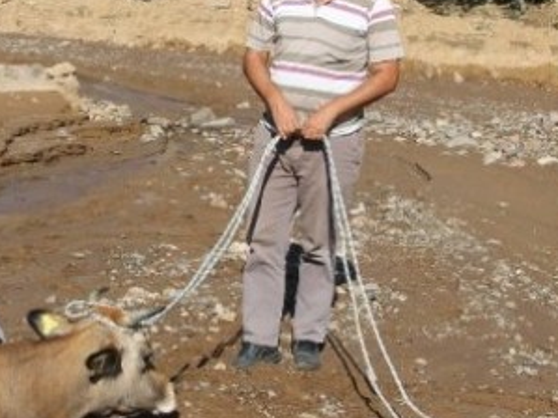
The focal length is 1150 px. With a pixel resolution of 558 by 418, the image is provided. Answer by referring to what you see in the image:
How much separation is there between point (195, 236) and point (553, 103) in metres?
8.59

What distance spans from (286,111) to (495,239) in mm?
3851

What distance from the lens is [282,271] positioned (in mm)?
6138

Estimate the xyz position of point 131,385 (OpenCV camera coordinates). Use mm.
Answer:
(-656, 788, 5117)

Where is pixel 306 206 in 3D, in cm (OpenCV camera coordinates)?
(14, -1, 594)

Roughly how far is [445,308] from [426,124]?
6.80 metres

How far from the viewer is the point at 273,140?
5806 mm

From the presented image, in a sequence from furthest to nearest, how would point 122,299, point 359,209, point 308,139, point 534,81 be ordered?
point 534,81, point 359,209, point 122,299, point 308,139

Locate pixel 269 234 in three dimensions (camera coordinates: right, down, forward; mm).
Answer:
(-52, 130, 6022)

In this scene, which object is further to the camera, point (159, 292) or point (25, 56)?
point (25, 56)

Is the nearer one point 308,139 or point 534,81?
point 308,139

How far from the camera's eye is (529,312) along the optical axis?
7.44 metres

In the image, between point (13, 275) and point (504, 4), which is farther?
point (504, 4)

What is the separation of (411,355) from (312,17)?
6.90 feet

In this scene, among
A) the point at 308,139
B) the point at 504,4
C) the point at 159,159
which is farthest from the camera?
the point at 504,4

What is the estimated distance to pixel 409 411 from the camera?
590cm

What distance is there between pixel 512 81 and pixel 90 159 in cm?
802

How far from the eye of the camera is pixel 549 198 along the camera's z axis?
10.6 m

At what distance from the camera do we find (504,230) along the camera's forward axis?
9.40 metres

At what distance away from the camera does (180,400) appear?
575cm

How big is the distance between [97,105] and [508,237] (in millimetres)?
6464

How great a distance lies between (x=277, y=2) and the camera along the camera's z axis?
568 centimetres

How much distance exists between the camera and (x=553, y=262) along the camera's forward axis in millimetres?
8579
